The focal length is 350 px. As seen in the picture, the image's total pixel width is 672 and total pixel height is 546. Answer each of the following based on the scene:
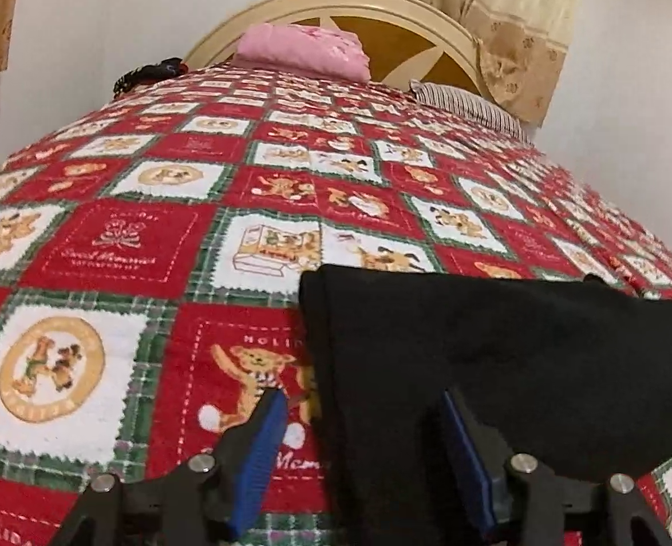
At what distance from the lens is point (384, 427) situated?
0.100m

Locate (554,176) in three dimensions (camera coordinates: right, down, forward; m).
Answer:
(0.557, -0.265, 0.763)

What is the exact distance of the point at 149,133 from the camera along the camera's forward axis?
1.045 feet

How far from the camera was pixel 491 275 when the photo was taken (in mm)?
224

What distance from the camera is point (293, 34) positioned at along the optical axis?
114.7 cm

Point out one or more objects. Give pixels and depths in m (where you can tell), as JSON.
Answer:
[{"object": "striped pillow", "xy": [469, 103], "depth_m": 1.363}, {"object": "pink folded cloth", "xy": [302, 49], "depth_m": 1.138}, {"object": "cream headboard", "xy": [371, 1]}]

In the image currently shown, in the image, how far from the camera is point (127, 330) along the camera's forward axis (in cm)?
12.0

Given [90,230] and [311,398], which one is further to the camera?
[90,230]

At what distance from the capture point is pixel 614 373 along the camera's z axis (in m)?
0.138

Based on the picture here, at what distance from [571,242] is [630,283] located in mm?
92

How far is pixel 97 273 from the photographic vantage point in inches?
5.48

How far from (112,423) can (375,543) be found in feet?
0.287

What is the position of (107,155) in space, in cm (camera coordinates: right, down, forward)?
(-20.3, -10.9, 25.5)

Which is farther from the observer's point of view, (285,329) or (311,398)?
(285,329)

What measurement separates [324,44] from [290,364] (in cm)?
139.2

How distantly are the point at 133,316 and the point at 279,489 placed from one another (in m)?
0.089

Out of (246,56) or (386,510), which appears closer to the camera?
(386,510)

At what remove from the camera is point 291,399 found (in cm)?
11.6
